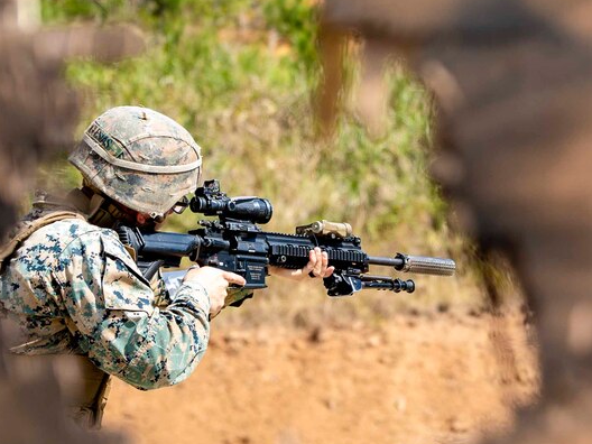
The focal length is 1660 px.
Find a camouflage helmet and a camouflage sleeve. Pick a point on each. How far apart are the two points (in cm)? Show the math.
Camouflage helmet: pixel (139, 158), depth ≈ 359.0 cm
Camouflage sleeve: pixel (130, 315), depth ≈ 341.2 cm
Offset across the image ≈ 32.8 cm
Depth offset = 359.0 − 341.2 = 17.8 cm
Total distance = √(offset across the image² + depth offset²) = √(32.8² + 17.8²) = 37.3 cm
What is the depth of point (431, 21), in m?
2.250
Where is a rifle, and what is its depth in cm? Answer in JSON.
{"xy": [269, 249], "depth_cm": 407.7}
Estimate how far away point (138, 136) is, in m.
3.596
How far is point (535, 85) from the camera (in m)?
2.224
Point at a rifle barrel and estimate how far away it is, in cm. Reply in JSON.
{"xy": [417, 264], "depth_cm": 458.8}
